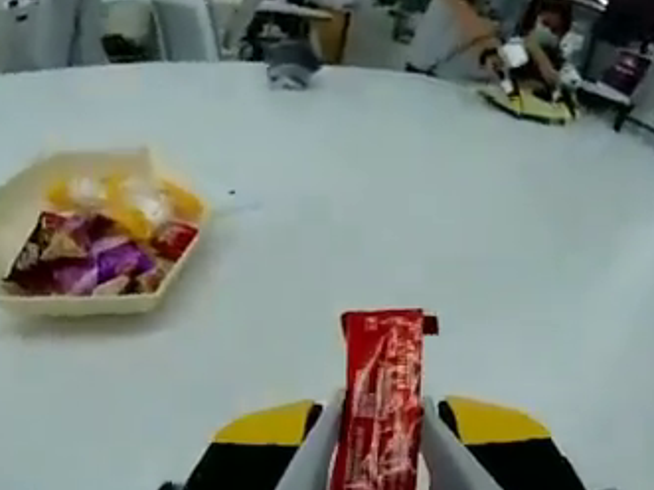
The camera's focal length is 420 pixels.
1. how much farther is the spot at pixel (x=611, y=348) compared to the red snack bar at (x=380, y=421)
(in cm)
18.9
2. Which one is closer to the lens, the spot at pixel (x=556, y=224) or the hexagonal tray at (x=91, y=238), in this image?
hexagonal tray at (x=91, y=238)
3. how far away is the spot at pixel (x=72, y=275) from the camera in this shot
(in cm)
24.6
4. Give me the depth of the spot at pixel (x=155, y=261). (in cm)
28.5
5. Is the camera more than 110 centimeters away from the spot at pixel (x=328, y=168)?
no
